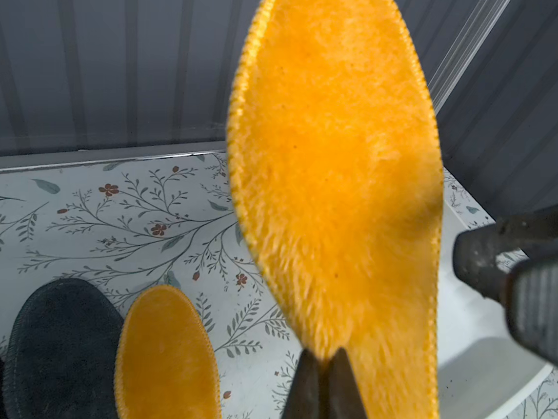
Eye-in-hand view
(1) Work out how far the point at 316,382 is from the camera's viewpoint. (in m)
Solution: 0.085 m
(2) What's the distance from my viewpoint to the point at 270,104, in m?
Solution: 0.097 m
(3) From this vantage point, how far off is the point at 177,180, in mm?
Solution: 448 mm
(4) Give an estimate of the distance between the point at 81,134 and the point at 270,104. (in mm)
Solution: 429 mm
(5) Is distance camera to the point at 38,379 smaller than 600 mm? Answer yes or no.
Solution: Yes
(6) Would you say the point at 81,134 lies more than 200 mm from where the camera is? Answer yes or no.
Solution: Yes
